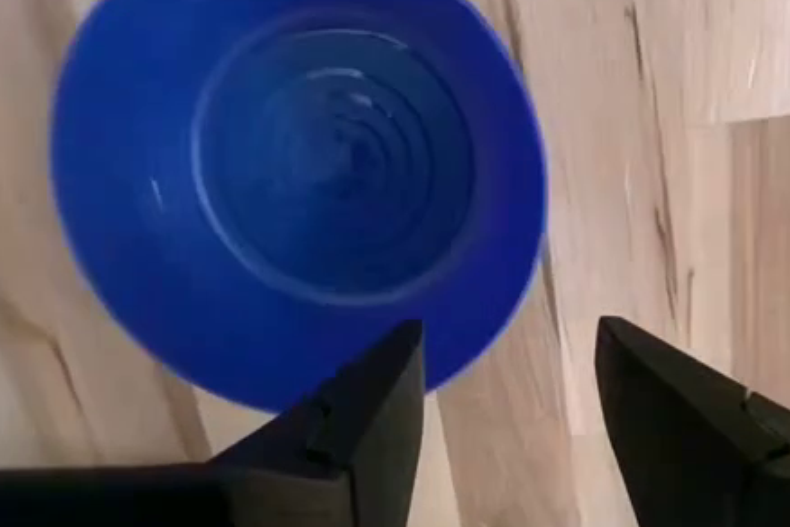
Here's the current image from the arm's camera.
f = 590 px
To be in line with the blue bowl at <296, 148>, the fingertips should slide 6.2 cm left.
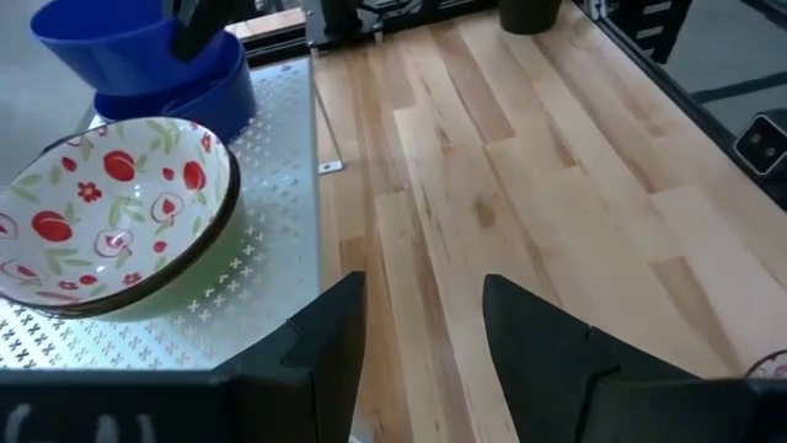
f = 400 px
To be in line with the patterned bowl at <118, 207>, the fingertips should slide 18.2 cm left.
